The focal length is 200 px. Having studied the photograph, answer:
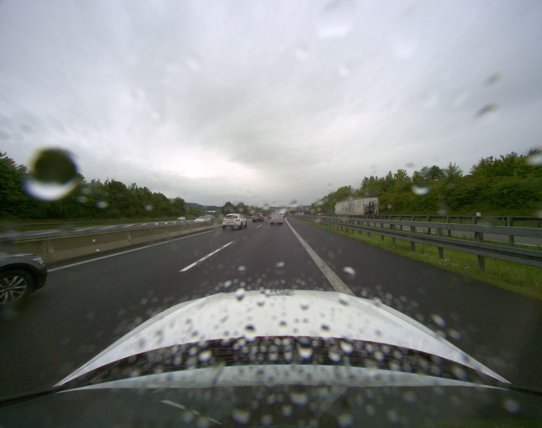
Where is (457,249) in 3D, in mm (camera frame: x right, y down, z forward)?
(4996, 980, 5542)

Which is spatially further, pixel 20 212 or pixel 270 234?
pixel 20 212

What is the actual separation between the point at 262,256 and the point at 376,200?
31.3m

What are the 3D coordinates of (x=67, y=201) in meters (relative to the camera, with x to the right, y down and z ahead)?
(-41.28, -2.11, 40.46)

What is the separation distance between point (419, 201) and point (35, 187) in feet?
219

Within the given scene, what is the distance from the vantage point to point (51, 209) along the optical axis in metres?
36.0

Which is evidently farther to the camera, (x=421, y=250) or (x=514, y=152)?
(x=514, y=152)

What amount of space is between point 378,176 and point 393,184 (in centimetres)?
894

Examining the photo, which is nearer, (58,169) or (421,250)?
(421,250)

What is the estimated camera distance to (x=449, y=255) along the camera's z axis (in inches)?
281

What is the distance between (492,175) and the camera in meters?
23.5

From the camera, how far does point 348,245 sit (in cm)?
948

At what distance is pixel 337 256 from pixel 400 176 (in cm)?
4823

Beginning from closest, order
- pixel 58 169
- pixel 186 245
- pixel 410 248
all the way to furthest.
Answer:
1. pixel 410 248
2. pixel 186 245
3. pixel 58 169

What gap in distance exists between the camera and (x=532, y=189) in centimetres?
1765

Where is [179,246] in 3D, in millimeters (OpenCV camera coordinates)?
(-4627, 1623, 9806)

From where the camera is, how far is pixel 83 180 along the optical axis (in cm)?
4342

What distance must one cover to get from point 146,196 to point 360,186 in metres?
71.7

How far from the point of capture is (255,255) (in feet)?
24.7

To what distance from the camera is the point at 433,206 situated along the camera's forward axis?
95.7ft

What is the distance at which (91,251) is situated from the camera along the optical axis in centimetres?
807

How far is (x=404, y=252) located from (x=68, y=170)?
61695mm

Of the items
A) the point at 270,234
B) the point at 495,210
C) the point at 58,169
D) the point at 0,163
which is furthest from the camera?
the point at 58,169
